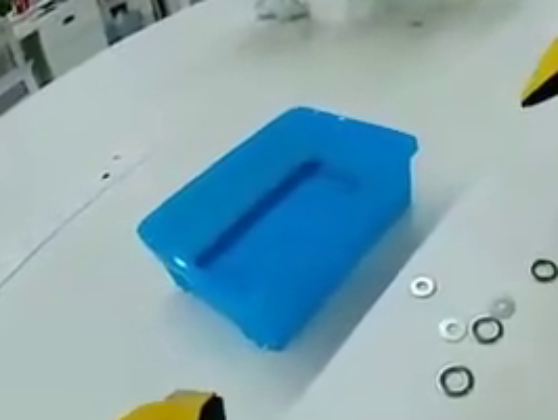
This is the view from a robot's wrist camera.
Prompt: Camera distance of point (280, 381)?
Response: The camera is 0.236 m from point (280, 381).

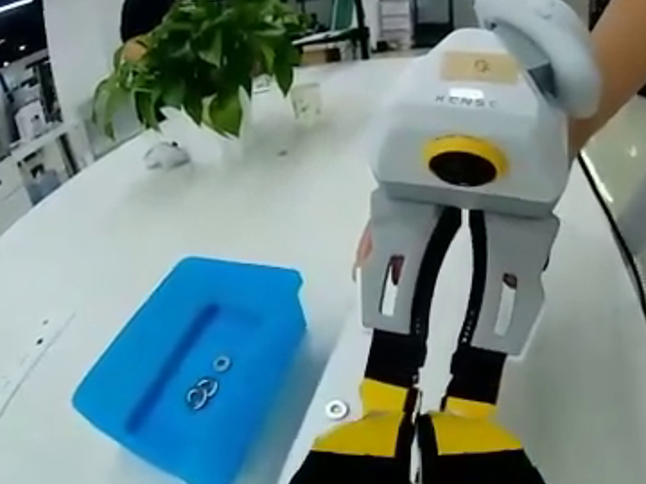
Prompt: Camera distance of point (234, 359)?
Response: The camera is 0.283 m from point (234, 359).

